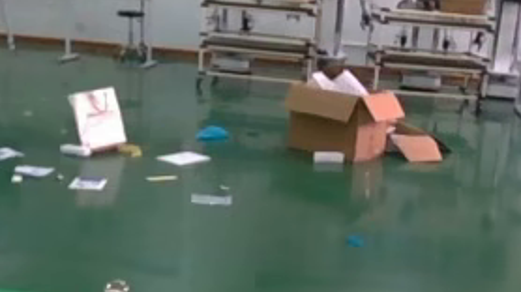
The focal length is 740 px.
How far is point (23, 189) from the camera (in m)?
3.50
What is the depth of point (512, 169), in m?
4.52
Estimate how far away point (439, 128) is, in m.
5.25
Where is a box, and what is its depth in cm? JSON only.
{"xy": [328, 122], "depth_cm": 426.2}
